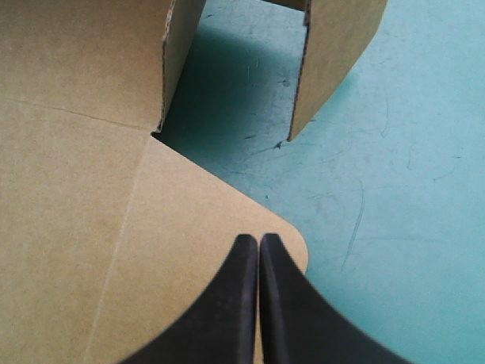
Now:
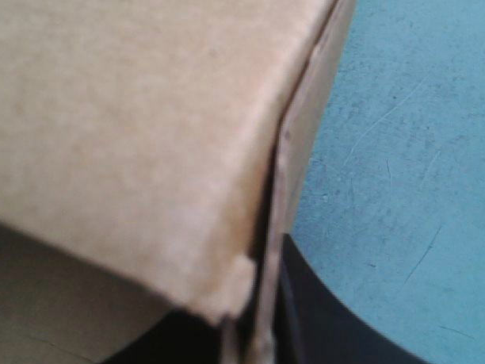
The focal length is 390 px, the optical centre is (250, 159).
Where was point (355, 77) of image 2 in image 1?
out of view
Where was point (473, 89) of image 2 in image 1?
out of view
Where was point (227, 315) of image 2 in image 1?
on the gripper
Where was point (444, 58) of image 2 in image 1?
out of view
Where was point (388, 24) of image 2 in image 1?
out of view
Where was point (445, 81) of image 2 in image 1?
out of view
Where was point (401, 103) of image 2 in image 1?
out of view
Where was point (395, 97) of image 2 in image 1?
out of view
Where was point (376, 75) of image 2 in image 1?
out of view
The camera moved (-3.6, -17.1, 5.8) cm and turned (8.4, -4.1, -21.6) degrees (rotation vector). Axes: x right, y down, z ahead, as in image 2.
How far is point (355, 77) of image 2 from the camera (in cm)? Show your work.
Same point in image 1: out of view, so can't triangulate
Depth ≈ 29.0 cm
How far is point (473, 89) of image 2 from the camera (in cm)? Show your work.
Same point in image 1: out of view, so can't triangulate
Depth ≈ 28.5 cm
